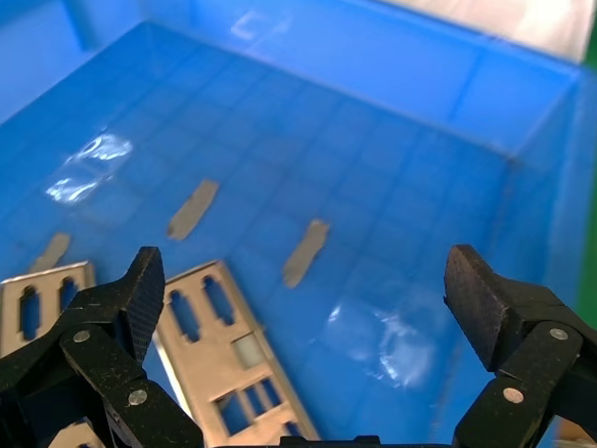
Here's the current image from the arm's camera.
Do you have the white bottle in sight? no
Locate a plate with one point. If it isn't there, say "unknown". <232, 358>
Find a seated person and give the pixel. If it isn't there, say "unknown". unknown
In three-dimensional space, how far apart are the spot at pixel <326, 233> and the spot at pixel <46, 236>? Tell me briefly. 16.3 centimetres
